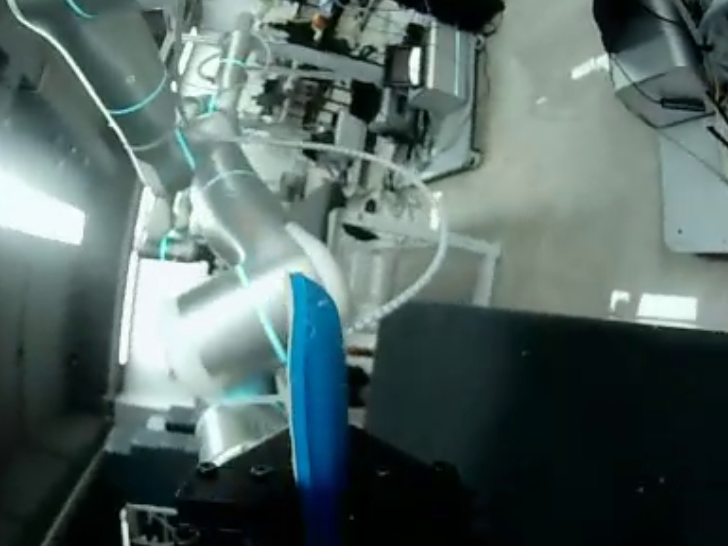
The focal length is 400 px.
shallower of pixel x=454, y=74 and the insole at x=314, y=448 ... insole at x=314, y=448
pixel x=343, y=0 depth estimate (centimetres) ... 178
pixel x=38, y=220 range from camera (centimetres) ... 210
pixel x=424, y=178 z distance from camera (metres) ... 2.06
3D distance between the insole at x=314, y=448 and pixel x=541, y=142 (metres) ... 1.54
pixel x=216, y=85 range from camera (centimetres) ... 148
